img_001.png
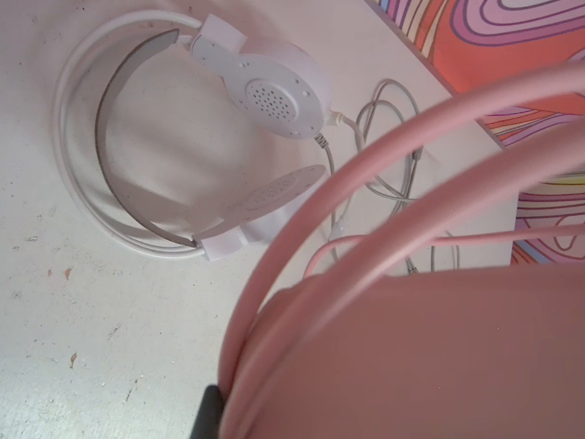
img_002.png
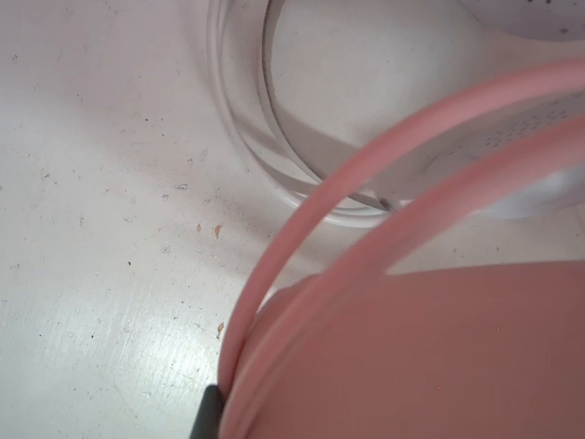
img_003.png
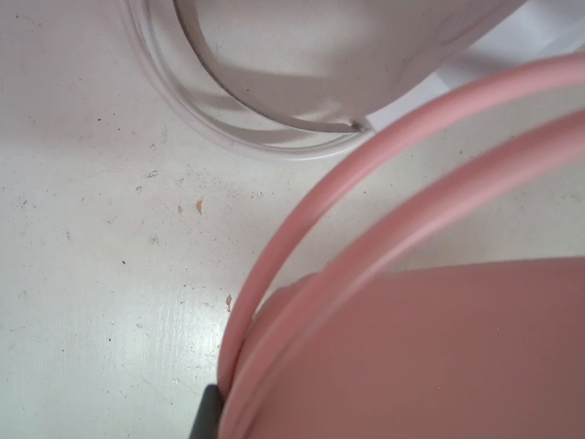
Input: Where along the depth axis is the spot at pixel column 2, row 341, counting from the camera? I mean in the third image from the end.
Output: In camera coordinates, the spot at pixel column 2, row 341 has a depth of 7.6 inches.
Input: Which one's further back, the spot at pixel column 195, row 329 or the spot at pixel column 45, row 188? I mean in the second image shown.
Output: Ranking the spot at pixel column 195, row 329 and the spot at pixel column 45, row 188 by depth, the farther comes out as the spot at pixel column 195, row 329.
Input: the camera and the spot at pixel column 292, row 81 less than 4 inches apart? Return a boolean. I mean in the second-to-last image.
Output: False
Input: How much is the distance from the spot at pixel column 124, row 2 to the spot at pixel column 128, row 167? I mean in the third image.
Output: The direct distance between the spot at pixel column 124, row 2 and the spot at pixel column 128, row 167 works out to 3.5 inches.
